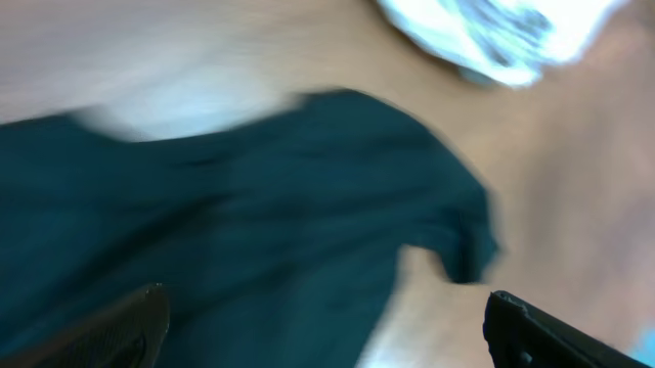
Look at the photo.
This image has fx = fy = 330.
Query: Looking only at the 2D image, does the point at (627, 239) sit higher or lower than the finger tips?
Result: The point at (627, 239) is higher in the 2D image.
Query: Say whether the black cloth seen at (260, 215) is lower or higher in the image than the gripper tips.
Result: The black cloth seen at (260, 215) is higher in the image.
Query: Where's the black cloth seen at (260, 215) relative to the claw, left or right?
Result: Left, that's it.
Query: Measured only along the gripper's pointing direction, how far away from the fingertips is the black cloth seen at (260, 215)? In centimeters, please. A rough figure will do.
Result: 19 cm forward.
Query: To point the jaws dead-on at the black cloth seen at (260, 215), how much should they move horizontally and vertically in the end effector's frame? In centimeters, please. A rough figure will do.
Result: It's 6 cm left and 8 cm down in the gripper's frame.
